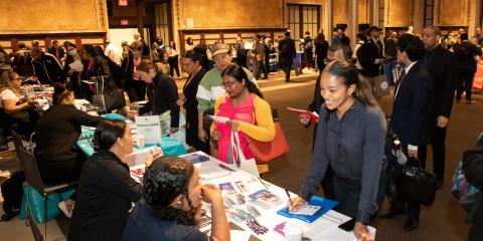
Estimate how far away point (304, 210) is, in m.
2.14
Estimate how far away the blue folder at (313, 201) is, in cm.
215.0
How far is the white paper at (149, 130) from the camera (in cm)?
355.3
